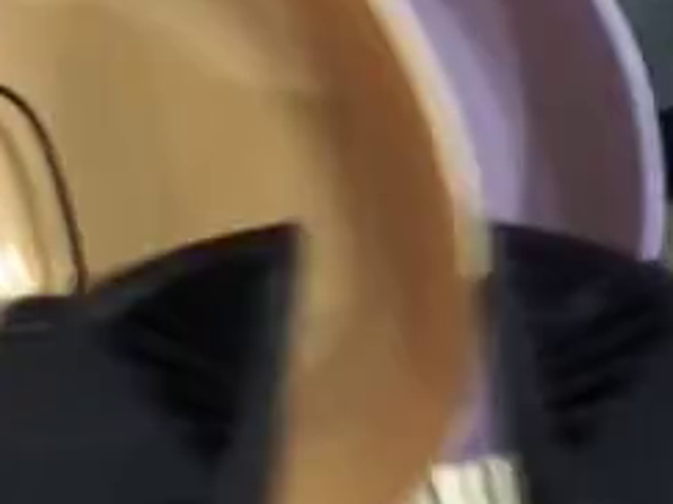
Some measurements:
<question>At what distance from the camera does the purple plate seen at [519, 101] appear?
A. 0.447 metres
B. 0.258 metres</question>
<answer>B</answer>
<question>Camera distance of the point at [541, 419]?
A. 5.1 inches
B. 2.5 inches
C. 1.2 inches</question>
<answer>A</answer>
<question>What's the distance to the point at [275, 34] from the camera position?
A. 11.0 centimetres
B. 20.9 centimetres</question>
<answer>B</answer>
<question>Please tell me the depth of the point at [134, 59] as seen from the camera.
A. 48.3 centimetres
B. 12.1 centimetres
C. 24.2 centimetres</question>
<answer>C</answer>
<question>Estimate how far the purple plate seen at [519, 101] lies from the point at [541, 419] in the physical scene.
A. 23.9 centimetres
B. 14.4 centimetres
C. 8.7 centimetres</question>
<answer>B</answer>
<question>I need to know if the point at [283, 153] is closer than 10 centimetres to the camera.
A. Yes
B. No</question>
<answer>B</answer>
